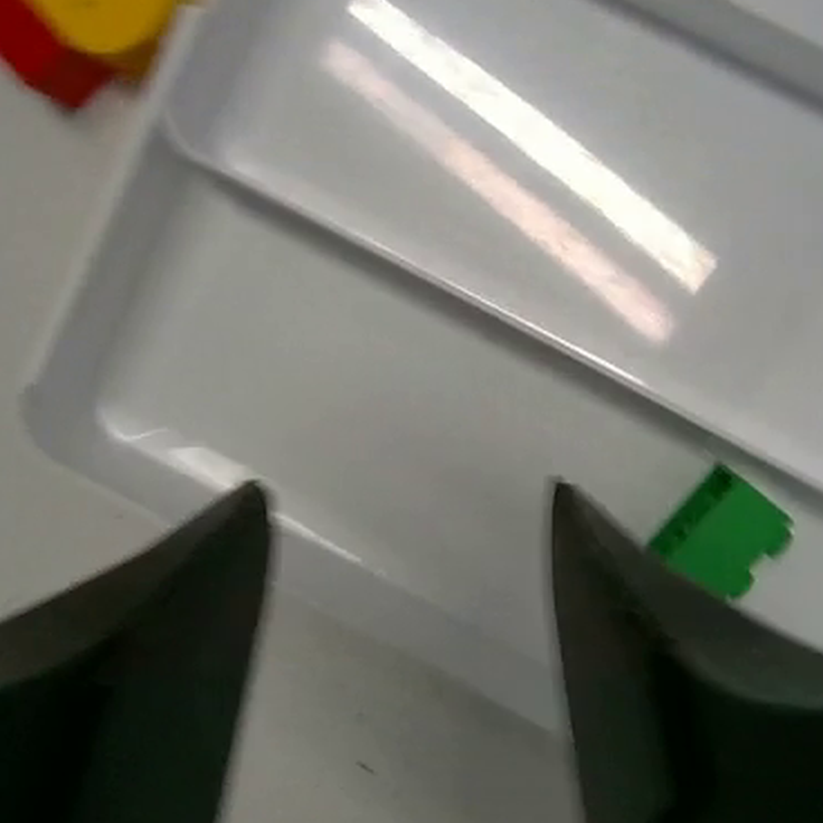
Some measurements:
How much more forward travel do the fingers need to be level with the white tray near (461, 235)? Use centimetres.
roughly 13.7 centimetres
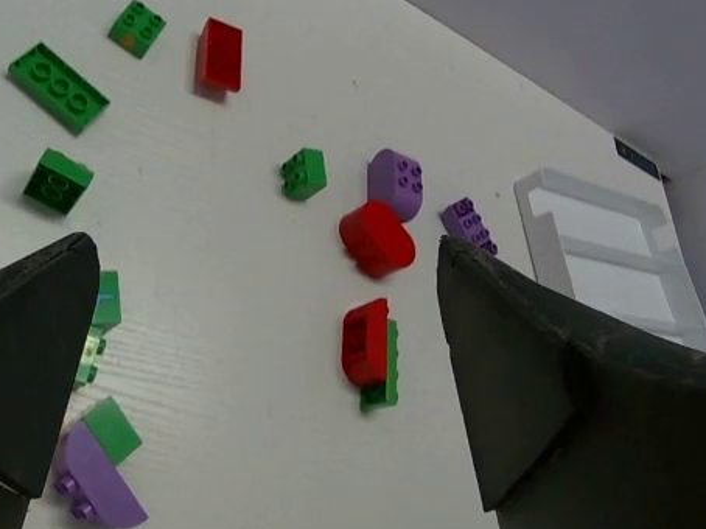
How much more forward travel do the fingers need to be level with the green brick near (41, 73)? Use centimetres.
roughly 24.0 centimetres
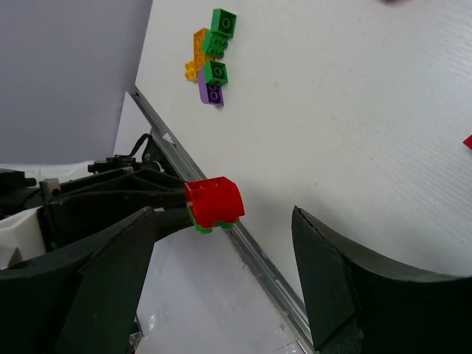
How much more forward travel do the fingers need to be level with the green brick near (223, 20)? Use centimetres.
roughly 37.4 centimetres
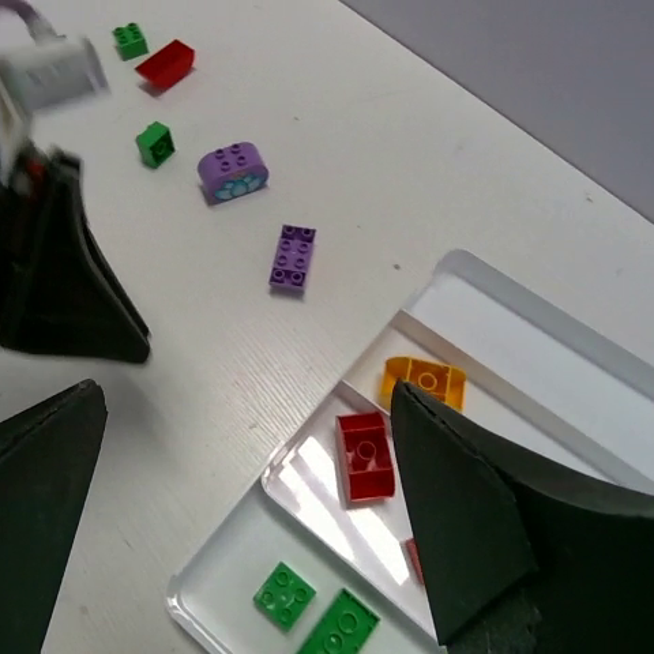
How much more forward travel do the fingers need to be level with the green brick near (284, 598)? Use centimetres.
roughly 0.8 centimetres
